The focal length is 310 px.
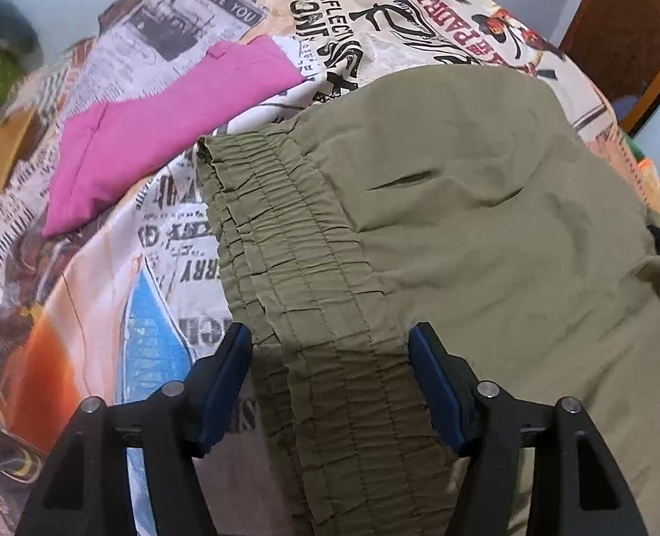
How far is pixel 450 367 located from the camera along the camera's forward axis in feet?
0.277

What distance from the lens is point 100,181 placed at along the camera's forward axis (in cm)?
17.7

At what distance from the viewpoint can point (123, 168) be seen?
17.7 cm

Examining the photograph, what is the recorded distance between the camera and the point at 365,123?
0.537ft

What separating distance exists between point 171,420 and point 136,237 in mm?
129

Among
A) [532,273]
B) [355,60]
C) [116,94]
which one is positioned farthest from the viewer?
[116,94]

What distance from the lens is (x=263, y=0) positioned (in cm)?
28.4

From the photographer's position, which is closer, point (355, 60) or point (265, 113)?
point (265, 113)

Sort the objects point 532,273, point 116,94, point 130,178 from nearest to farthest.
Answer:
point 532,273
point 130,178
point 116,94

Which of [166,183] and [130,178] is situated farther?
[130,178]

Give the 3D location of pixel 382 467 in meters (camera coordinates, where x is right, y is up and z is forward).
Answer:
(0.018, -0.070, 0.089)

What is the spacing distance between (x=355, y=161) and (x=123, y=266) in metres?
0.145

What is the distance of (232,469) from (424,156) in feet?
0.600

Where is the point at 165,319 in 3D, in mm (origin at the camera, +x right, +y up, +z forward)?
(-74, -24, 122)

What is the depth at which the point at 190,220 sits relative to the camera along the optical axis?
0.536ft

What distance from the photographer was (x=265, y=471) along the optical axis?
0.300 ft

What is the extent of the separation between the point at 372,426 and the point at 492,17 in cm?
49.7

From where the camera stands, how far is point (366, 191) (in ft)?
0.476

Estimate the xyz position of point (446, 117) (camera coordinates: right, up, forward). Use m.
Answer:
(0.078, 0.100, 0.176)

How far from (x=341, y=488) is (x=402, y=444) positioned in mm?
27

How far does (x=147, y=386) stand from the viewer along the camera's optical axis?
0.358 ft

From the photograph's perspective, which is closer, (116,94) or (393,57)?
(393,57)

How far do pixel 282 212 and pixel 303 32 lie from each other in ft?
1.032
